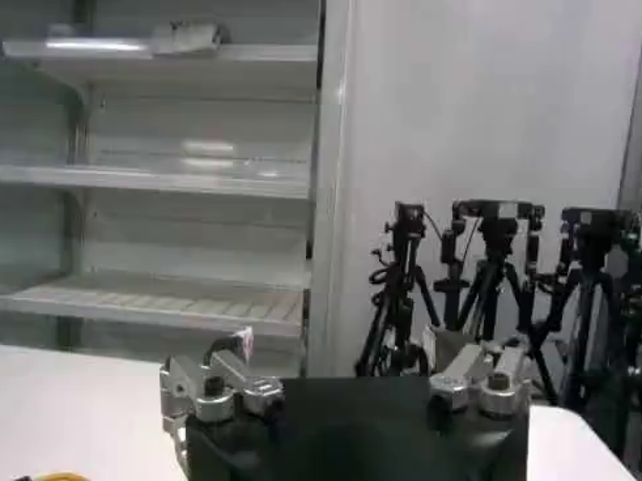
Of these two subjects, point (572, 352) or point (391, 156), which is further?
point (391, 156)

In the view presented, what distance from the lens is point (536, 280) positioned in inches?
51.45

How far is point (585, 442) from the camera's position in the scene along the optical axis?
52.0 centimetres

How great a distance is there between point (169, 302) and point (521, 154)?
130.8 cm

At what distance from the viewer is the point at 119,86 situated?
59.11 inches

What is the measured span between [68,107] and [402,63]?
1181 millimetres

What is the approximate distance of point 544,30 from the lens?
1.513m

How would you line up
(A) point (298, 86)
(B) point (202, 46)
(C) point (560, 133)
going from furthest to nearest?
(C) point (560, 133) → (A) point (298, 86) → (B) point (202, 46)

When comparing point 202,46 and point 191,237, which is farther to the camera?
point 191,237

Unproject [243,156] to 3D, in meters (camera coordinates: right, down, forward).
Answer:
(-0.267, -0.292, 1.517)

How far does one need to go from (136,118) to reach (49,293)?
0.660m

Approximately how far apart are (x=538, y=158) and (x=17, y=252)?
5.817 ft

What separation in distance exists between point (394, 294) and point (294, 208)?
505mm

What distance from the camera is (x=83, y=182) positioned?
1181 millimetres

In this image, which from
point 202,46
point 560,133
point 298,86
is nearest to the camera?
point 202,46

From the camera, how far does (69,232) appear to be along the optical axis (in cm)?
156.1

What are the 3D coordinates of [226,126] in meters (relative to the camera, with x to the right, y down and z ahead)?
(-0.326, -0.396, 1.516)

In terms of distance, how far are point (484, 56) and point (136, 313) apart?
142.9cm

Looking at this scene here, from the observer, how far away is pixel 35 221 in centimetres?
140.8

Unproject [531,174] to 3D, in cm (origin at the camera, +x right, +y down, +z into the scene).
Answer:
(77.3, -24.2, 156.8)

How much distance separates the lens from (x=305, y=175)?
1.488m

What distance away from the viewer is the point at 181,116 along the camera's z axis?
1532mm

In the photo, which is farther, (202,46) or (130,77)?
(130,77)
